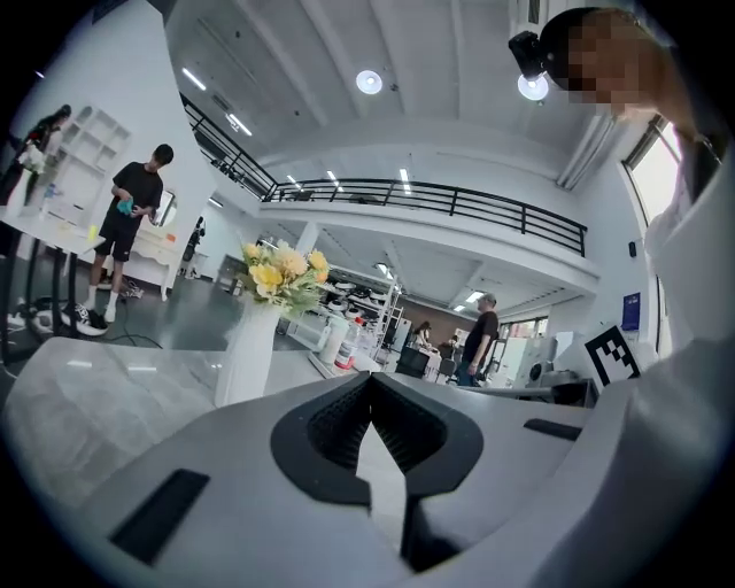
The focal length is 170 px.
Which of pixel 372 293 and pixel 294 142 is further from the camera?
pixel 294 142

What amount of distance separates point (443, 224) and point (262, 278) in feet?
9.312

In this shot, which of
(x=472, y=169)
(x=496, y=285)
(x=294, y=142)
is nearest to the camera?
(x=472, y=169)

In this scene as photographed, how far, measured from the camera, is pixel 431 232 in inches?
104.14

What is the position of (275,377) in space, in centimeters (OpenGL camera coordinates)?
(-28.1, -26.3, -45.0)

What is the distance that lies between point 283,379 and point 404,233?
276.9 centimetres

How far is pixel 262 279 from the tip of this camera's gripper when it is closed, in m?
0.228

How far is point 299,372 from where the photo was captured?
0.547m

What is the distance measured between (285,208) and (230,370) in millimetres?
4666

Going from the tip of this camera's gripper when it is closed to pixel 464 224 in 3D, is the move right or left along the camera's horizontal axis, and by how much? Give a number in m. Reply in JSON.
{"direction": "right", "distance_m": 1.478}

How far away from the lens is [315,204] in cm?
353.3

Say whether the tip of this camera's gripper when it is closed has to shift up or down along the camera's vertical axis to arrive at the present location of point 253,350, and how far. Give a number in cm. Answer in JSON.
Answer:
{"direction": "down", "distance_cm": 5.6}

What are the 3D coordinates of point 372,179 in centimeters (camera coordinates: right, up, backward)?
(7.9, 246.5, -351.1)

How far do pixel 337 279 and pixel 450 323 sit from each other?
5220mm

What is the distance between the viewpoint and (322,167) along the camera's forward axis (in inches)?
233.24

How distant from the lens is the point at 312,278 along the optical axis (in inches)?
12.60

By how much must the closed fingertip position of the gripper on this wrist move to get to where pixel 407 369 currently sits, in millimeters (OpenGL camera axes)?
(650, -1330, -2708)

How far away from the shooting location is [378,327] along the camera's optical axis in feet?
8.776

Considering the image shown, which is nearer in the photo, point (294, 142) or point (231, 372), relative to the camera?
point (231, 372)

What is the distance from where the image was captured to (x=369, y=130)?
3967 mm

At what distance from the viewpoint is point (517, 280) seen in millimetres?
3134

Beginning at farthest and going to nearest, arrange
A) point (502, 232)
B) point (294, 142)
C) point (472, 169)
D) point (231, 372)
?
point (294, 142) > point (472, 169) > point (502, 232) > point (231, 372)

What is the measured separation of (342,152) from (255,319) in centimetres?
589.7

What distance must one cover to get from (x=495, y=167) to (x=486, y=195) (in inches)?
50.01

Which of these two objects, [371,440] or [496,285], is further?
[496,285]

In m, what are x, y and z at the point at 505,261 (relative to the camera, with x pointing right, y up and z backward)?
(2.046, 0.425, -2.193)

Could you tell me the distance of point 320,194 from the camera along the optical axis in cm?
424.6
